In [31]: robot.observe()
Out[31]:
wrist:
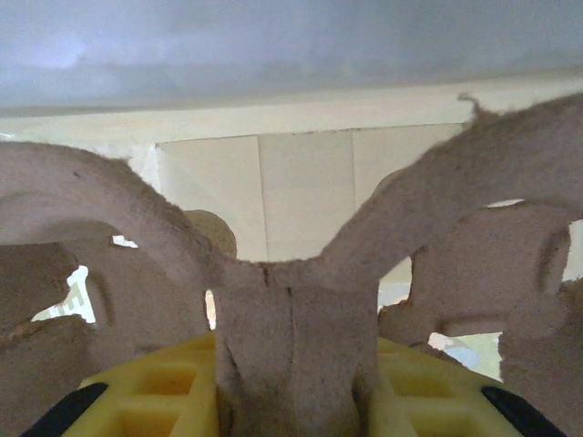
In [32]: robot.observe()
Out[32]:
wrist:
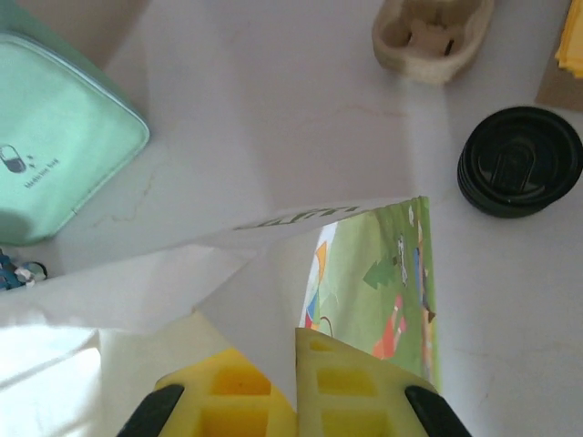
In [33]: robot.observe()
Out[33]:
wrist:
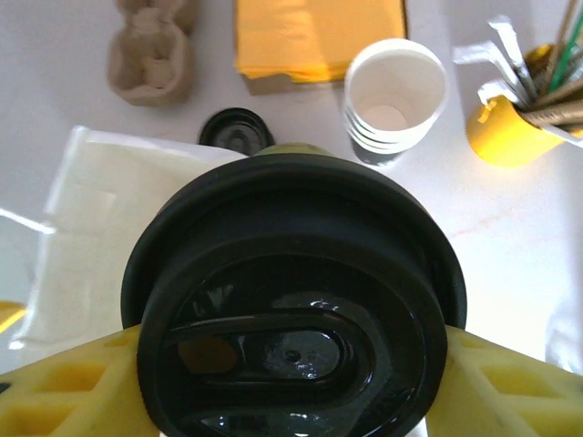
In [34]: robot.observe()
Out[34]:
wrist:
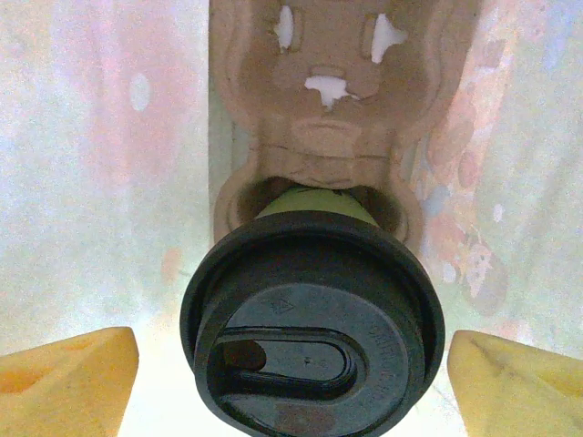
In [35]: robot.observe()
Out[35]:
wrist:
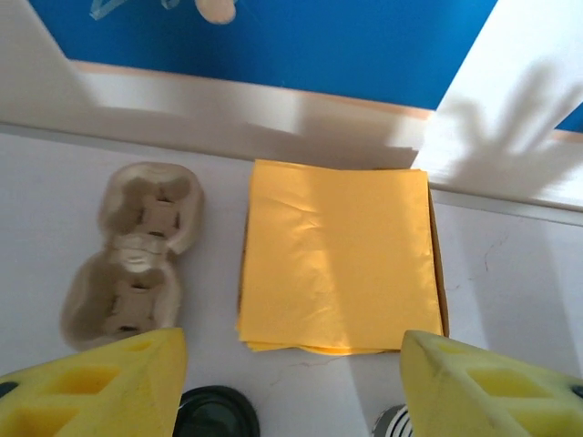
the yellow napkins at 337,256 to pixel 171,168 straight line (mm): 213
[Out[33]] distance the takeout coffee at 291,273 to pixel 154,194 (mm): 267
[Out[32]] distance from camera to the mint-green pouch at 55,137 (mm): 410
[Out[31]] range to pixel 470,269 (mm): 103
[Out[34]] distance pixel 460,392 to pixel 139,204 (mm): 207
